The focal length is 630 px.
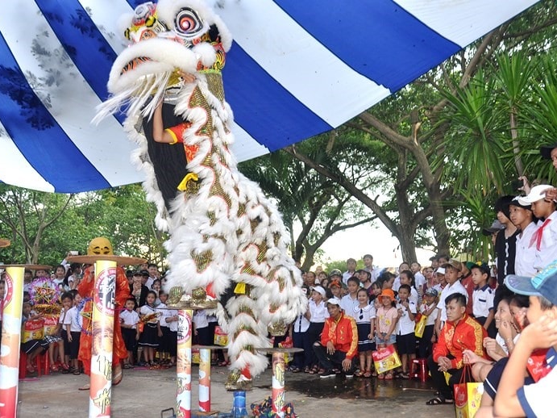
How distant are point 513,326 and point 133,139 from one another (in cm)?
240

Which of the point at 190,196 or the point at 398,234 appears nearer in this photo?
the point at 190,196

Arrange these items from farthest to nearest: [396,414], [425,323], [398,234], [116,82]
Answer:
[398,234] → [425,323] → [396,414] → [116,82]

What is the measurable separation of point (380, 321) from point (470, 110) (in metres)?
3.23

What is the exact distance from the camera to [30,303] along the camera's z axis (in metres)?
8.94

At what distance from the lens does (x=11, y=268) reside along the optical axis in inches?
106

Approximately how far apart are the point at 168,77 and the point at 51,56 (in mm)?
1937

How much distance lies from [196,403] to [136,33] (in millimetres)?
3520

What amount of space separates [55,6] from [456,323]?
4093mm

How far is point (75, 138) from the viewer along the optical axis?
17.7 feet

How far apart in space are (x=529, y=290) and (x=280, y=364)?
6.84 ft

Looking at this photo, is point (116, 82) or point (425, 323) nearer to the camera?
point (116, 82)

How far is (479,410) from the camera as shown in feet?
8.65

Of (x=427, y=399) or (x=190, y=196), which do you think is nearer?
(x=190, y=196)

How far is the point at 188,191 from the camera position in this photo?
352cm

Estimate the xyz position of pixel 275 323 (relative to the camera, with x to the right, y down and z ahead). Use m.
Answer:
(-0.02, 0.72, 3.97)

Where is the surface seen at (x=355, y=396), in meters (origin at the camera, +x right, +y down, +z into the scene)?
(0.73, 1.79, 6.03)

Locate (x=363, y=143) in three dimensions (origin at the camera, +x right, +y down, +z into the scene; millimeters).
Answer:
(1934, -1487, 14305)

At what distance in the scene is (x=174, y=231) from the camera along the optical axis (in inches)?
140

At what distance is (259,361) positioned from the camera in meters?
3.82

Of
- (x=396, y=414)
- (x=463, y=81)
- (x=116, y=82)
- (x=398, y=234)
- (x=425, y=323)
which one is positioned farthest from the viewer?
(x=398, y=234)

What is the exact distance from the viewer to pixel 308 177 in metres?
14.5

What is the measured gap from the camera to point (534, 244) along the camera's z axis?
4.31 m
